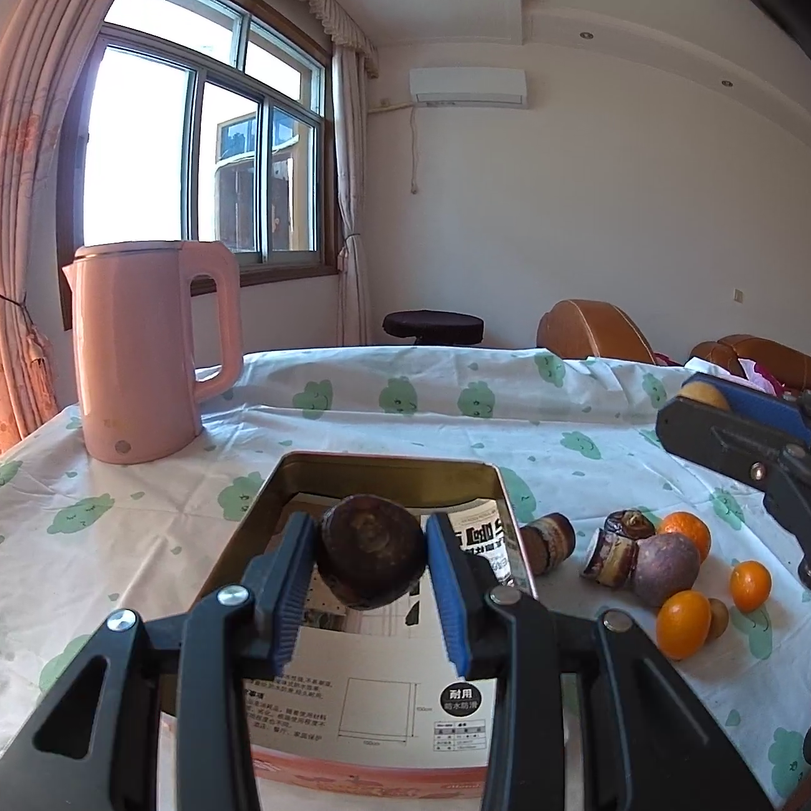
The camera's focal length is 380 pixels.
Give me the direct distance from the pink electric kettle near x=132, y=325 to the dark brown round fruit near x=372, y=556.
Answer:
Approximately 314 mm.
How wide does the dark brown round fruit near x=372, y=556 measure?
Answer:
Approximately 35 mm.
